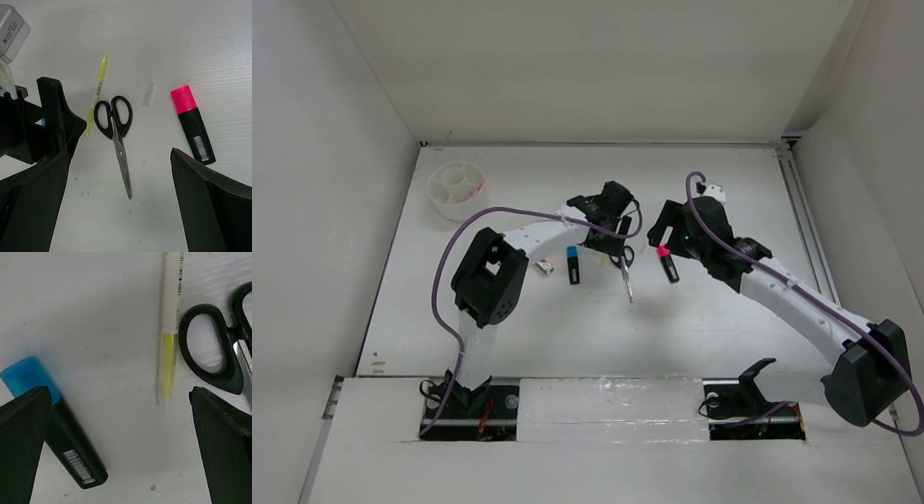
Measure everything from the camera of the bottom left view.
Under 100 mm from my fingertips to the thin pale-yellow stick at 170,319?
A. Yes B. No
A. Yes

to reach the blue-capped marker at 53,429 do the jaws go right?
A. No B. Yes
A. No

